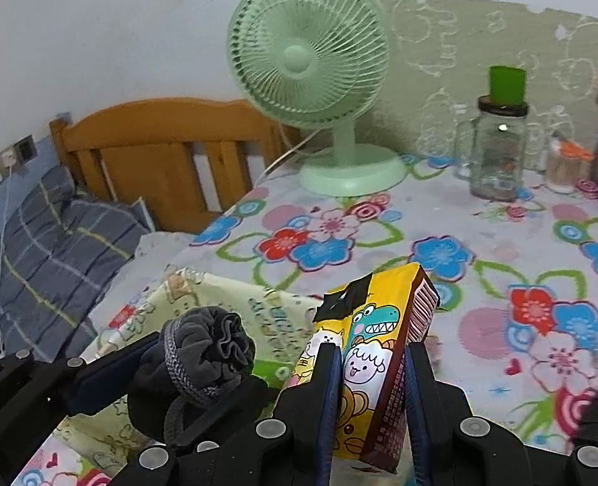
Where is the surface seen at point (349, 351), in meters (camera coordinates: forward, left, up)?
(0.122, -0.016, -0.036)

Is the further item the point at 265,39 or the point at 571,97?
the point at 571,97

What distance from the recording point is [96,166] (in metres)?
1.102

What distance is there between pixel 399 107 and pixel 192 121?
45.8 centimetres

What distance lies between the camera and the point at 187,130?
0.834m

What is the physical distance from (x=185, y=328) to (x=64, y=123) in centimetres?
132.3

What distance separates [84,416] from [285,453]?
0.666 ft

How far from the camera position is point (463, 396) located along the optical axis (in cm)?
8.7

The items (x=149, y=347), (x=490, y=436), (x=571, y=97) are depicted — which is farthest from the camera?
(x=571, y=97)

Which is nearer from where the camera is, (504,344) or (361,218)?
(504,344)

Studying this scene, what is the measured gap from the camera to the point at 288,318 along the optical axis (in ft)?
0.827

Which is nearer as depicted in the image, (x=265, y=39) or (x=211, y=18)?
(x=265, y=39)

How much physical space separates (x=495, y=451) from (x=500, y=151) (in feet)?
1.562

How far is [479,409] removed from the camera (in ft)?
0.817

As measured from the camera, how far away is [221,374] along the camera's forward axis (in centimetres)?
13.5

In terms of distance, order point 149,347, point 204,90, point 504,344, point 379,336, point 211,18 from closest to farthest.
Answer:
point 379,336 < point 149,347 < point 504,344 < point 211,18 < point 204,90

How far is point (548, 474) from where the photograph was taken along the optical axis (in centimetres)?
5.7

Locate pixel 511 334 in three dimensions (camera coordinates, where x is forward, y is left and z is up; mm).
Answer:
(300, -190, -83)

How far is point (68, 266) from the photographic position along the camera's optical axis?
0.846 meters

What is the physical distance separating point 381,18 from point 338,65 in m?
0.077

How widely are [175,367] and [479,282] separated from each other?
330 mm

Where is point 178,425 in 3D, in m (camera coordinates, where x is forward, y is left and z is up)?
(0.131, 0.049, -0.069)

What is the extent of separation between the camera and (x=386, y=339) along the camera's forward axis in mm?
115
